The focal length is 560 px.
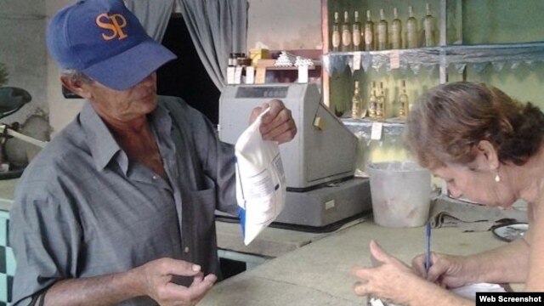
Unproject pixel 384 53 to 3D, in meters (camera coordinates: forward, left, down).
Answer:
(3.98, -0.81, -0.71)

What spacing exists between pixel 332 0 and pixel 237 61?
1.00 metres

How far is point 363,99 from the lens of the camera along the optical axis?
14.6 feet

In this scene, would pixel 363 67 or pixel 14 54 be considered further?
pixel 14 54

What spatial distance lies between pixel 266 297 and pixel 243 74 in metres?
3.44

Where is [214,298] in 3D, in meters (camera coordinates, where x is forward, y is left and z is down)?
(1.46, 0.15, 0.38)

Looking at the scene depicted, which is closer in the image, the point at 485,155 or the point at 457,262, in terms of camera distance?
the point at 485,155

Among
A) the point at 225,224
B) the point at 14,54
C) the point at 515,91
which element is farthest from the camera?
the point at 14,54

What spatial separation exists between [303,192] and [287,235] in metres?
0.18

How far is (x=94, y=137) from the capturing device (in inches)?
56.5

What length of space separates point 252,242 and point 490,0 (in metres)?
2.76

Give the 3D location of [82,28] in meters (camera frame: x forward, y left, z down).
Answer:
(1.34, 0.46, -0.30)

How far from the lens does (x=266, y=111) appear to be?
1.66 meters

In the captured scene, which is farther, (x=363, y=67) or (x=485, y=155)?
(x=363, y=67)

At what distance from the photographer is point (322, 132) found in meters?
2.27

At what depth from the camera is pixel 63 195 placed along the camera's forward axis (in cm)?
132

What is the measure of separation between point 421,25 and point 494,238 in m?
2.44

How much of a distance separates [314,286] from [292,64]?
320cm

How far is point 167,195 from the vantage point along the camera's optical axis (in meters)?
1.51

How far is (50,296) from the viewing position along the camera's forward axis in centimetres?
126

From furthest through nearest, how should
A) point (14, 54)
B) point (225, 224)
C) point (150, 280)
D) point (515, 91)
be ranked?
point (14, 54) → point (515, 91) → point (225, 224) → point (150, 280)

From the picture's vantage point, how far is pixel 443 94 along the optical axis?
1.28 metres

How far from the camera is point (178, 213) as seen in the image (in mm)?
1523
